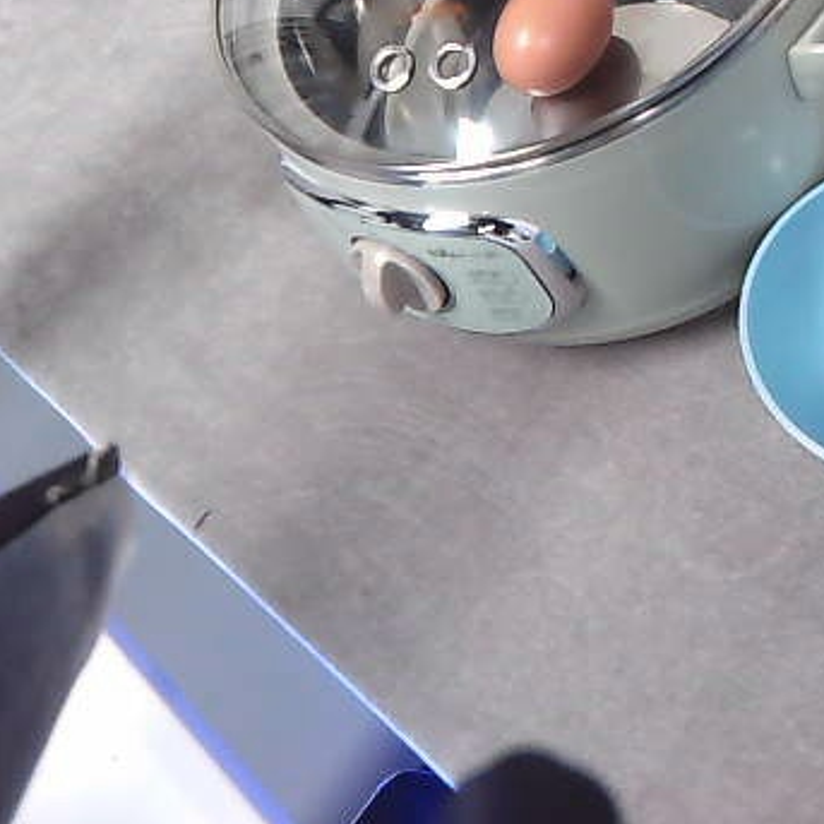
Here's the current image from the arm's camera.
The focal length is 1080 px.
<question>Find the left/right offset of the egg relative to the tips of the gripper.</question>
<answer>right by 1.9 cm</answer>
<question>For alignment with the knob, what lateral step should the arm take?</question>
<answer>left by 3.8 cm</answer>
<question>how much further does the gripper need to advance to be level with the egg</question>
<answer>30.9 cm</answer>
